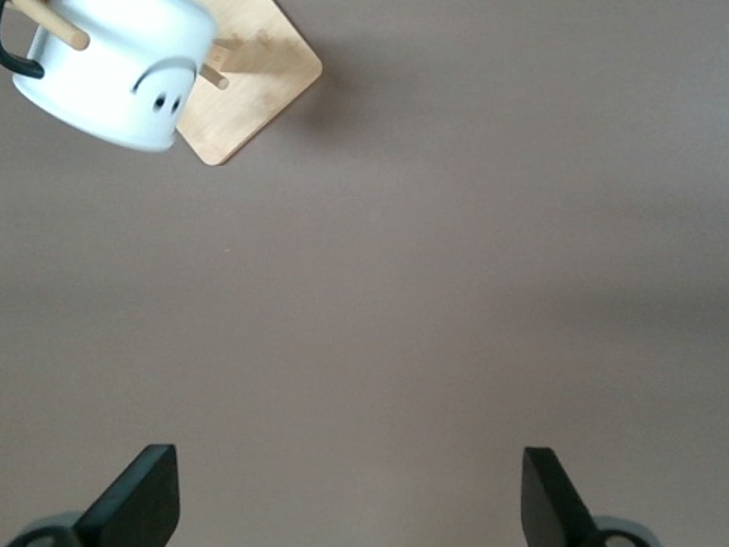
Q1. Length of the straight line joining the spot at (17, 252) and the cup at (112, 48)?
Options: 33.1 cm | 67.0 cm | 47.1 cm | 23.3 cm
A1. 47.1 cm

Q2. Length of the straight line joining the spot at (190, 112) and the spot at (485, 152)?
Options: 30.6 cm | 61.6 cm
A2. 30.6 cm

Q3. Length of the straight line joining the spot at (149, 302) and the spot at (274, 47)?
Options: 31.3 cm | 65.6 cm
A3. 31.3 cm

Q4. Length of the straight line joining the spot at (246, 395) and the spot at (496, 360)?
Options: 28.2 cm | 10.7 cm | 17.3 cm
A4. 28.2 cm

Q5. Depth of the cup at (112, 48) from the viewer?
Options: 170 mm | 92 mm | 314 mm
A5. 314 mm

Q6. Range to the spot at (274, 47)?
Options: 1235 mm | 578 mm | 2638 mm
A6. 578 mm

